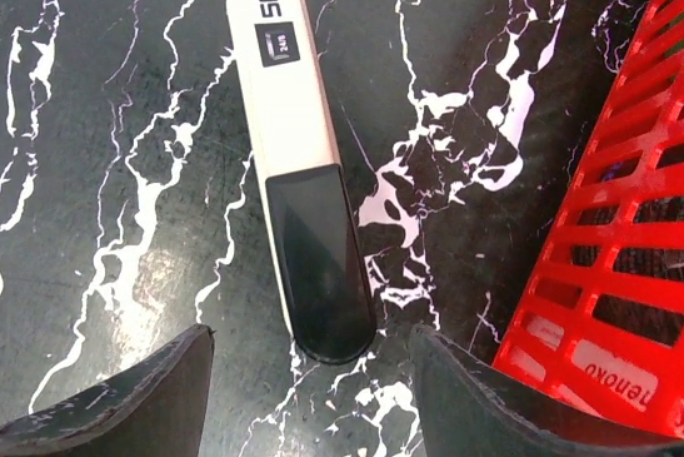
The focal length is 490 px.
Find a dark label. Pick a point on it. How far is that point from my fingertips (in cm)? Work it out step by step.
Where the fingertips would meet: pixel (313, 338), depth ~ 14.9 cm
Dark label: pixel (279, 46), depth ~ 16.5 cm
Forward = object depth - fingertip depth = 16.5 - 14.9 = 1.6 cm
Right of the fingertips ~ -1.2 cm
Down from the fingertips ~ -9.6 cm
Distance = sqrt(forward**2 + right**2 + down**2) = sqrt(1.6**2 + (-1.2)**2 + (-9.6)**2) = 9.8 cm
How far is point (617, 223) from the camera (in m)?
0.150
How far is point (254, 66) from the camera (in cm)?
16.4
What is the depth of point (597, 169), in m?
0.180
